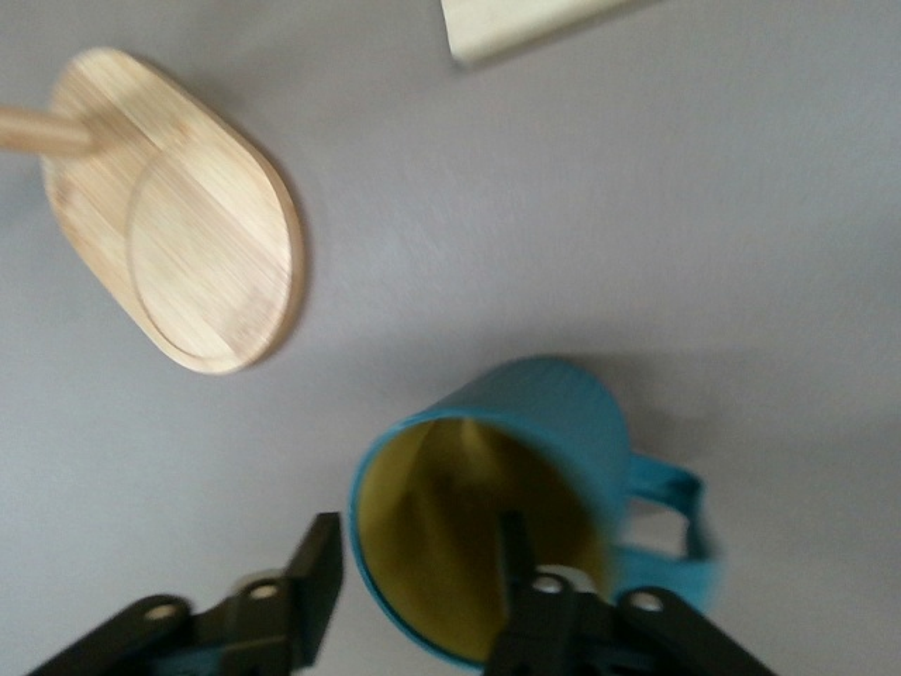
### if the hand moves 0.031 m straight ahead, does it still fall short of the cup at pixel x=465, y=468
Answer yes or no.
yes

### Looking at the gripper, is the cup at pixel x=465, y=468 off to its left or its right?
right

